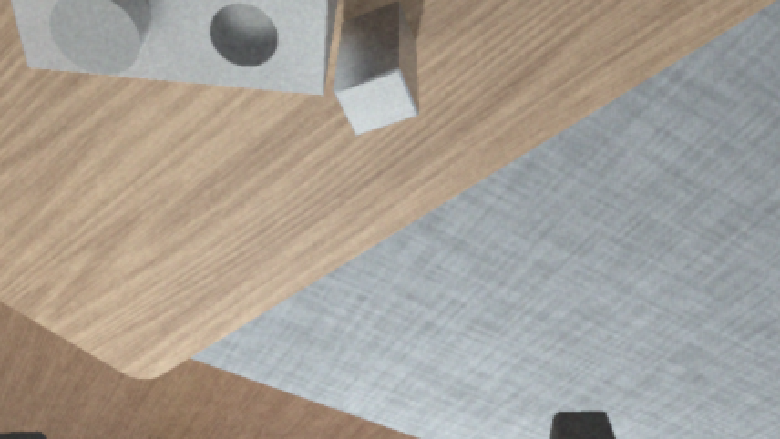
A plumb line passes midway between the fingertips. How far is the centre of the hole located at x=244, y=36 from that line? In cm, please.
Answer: ~3.2 centimetres.
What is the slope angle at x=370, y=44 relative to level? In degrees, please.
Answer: ~90°.
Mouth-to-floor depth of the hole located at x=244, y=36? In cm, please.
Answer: ~1.2 centimetres.
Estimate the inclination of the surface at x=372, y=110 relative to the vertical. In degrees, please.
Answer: ~90°.
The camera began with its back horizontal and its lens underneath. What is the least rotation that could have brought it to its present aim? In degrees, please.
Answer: ~40°.
